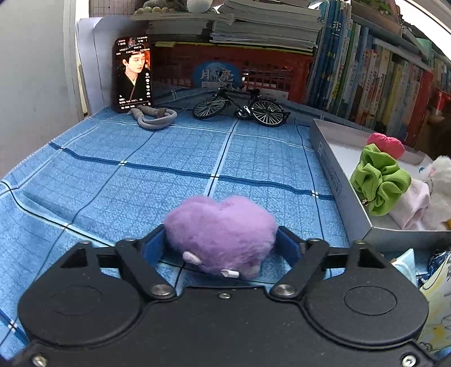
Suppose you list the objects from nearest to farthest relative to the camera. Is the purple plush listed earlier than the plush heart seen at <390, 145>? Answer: Yes
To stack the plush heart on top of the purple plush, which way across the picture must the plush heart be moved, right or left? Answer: Left
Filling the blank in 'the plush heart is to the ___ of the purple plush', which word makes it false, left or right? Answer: Left
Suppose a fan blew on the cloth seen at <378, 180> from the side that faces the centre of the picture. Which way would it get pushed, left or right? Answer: Right
